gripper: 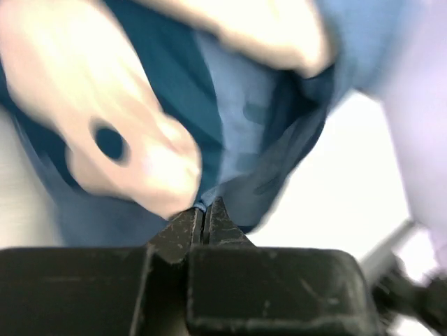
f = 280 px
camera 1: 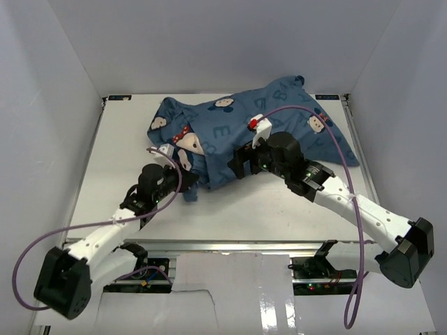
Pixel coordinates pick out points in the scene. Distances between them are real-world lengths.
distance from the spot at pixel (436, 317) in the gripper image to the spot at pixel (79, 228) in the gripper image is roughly 51 centimeters
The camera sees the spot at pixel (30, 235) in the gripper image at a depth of 20 centimeters.
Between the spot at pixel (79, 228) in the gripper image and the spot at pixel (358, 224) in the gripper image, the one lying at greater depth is the spot at pixel (358, 224) in the gripper image.
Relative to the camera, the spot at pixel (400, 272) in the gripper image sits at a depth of 55 centimeters.
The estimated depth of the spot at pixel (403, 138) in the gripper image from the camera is 67 centimeters.
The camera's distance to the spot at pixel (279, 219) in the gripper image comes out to 37 centimeters.
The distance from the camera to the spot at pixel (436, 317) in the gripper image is 41 centimeters.
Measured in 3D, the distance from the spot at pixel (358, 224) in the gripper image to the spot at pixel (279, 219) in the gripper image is 22 centimeters.
